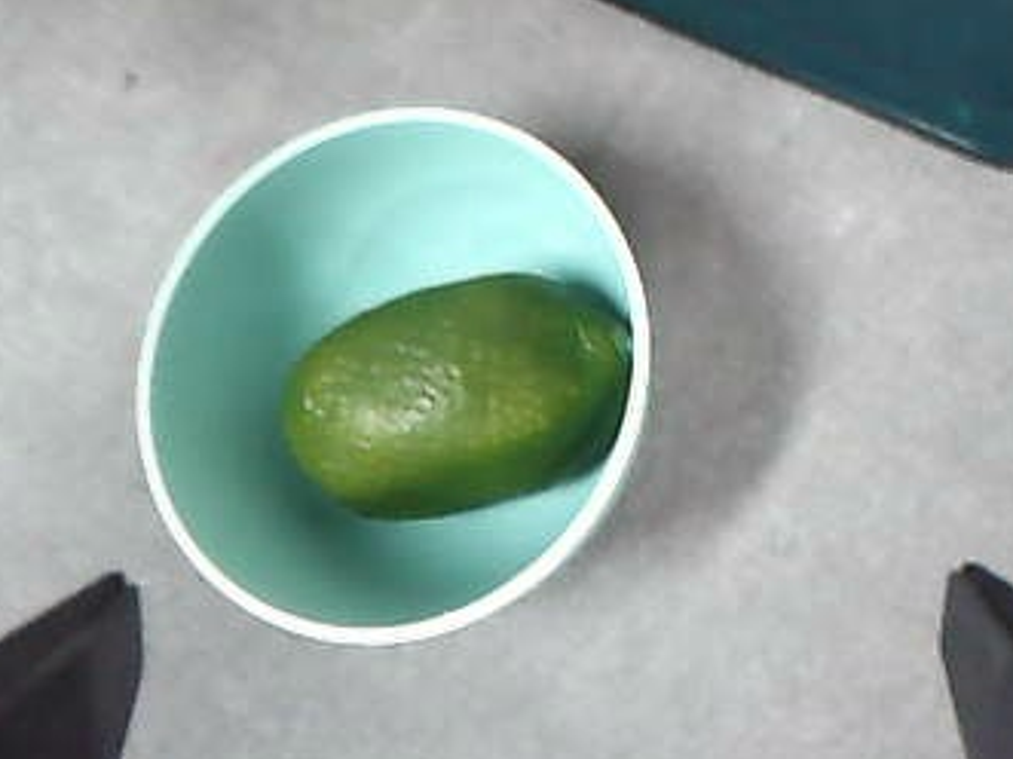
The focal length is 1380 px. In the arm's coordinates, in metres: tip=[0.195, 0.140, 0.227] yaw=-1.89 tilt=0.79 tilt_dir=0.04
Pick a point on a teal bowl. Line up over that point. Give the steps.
Teal bowl: pixel (390, 203)
Spot straight below the gripper: (852, 729)
Offset right in the picture ≈ -0.102 m
Offset up in the picture ≈ 0.125 m
Picture right, in the arm's axes = (cos(yaw), sin(yaw)) = (cos(-1.89), sin(-1.89)) = (-0.314, -0.949)
Picture up, in the arm's axes = (-sin(yaw), cos(yaw)) = (0.949, -0.314)
Move = offset right × picture right + offset up × picture up = -0.102 × (-0.314, -0.949) + 0.125 × (0.949, -0.314) = (0.151, 0.058) m
New position = tip + move = (0.195, 0.140) + (0.151, 0.058) = (0.346, 0.198) m
Length of the move = √(0.151² + 0.058²) = 0.162 m
Lined up before moving (within 0.02 m)? 0.162 ≥ 0.02, so no
